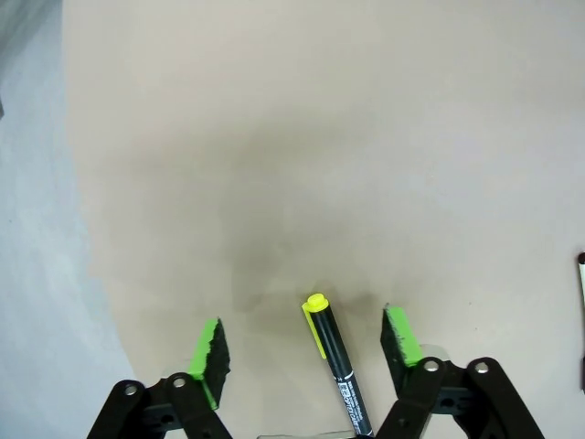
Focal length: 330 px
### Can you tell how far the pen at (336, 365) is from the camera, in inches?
The depth is 6.2 inches.

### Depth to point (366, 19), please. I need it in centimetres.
Its depth is about 13.1 centimetres.

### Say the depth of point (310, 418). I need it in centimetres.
The depth is 18.0 centimetres.

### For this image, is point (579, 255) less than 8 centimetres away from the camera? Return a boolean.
false

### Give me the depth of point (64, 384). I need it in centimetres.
That's 23.7 centimetres.

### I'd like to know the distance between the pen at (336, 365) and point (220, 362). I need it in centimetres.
roughly 6.0 centimetres

